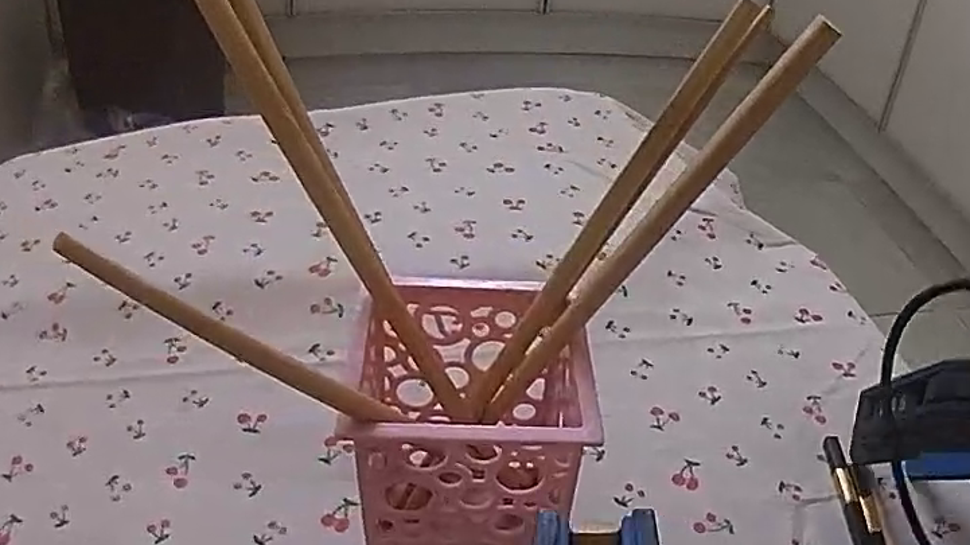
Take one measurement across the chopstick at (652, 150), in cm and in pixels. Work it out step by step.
Actual size ≈ 16.5 cm
Opposite edges: (472, 404), (757, 4)
Size in the image = √((757 - 472)² + (404 - 4)²) = 491 px
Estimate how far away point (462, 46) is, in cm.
126.1
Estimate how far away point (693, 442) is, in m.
0.378
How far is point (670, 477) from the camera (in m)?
0.358
